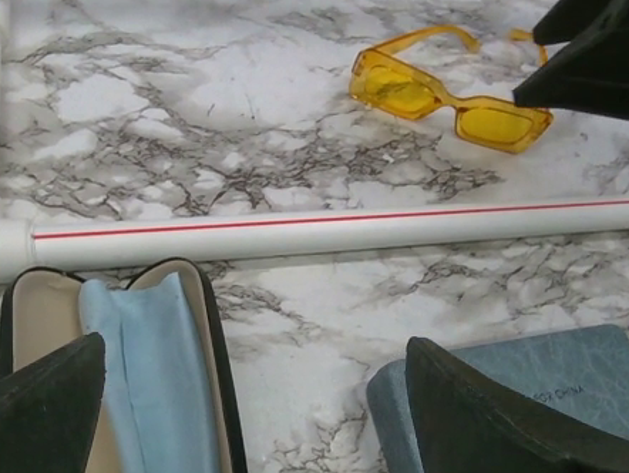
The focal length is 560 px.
Q: Report the depth value at pixel (155, 87). (in cm) No need to be exact. Format: JSON
A: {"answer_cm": 39}
Q: Looking at this photo, is pixel (303, 234) farther from the camera than pixel (261, 61)? Format: JSON
A: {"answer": false}
Q: How far do you reckon pixel (349, 143) is from pixel (501, 220) in cm? No need to be exact. Format: JSON
A: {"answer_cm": 12}
